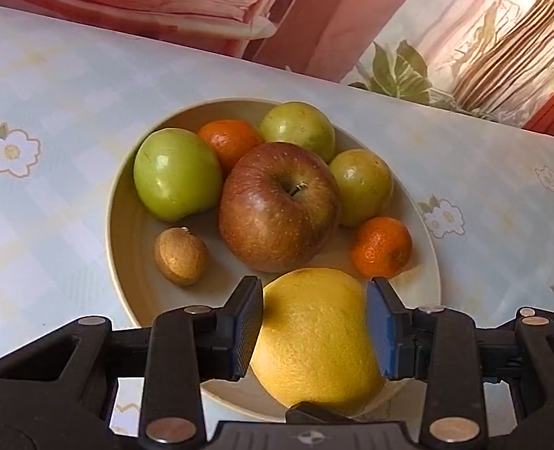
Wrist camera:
Need to know the nearer one: point (370, 31) or point (11, 109).
point (11, 109)

Which is the far one, point (350, 74) or point (6, 162)?
point (350, 74)

Can you tell how far point (167, 416) is from the camera? Give it in m. Digits only.
0.067

